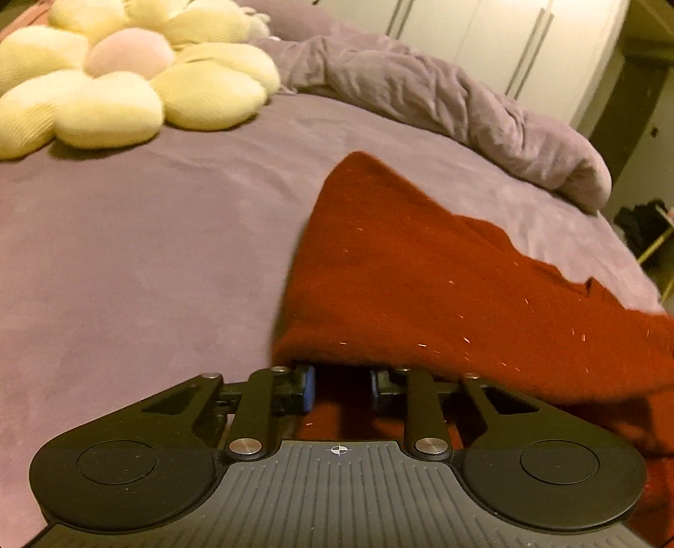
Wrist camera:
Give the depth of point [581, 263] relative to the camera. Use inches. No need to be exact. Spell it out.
fifteen inches
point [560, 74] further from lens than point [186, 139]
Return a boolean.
true
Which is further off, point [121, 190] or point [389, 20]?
point [389, 20]
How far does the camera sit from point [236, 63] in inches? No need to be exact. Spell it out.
sixteen inches
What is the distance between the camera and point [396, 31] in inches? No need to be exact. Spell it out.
fifty-six inches
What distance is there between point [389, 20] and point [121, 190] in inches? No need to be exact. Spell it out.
seventy-six inches
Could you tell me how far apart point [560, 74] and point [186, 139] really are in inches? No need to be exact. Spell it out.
eighty-three inches
